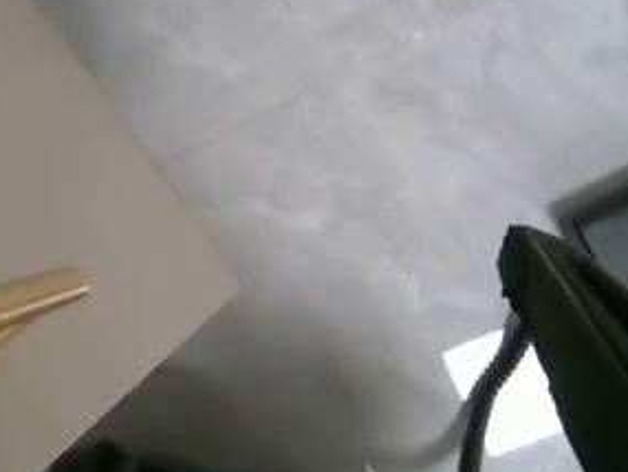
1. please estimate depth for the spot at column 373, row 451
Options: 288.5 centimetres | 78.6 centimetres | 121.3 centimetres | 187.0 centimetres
78.6 centimetres
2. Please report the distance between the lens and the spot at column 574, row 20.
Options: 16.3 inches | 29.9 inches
29.9 inches
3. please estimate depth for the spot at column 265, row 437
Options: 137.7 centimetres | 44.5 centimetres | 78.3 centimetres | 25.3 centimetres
78.3 centimetres
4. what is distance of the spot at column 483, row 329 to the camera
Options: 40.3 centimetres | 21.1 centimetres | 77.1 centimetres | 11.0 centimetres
77.1 centimetres
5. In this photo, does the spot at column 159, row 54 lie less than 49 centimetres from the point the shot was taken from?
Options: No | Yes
No
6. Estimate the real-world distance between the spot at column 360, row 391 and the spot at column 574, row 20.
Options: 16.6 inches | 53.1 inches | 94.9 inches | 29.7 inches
16.6 inches
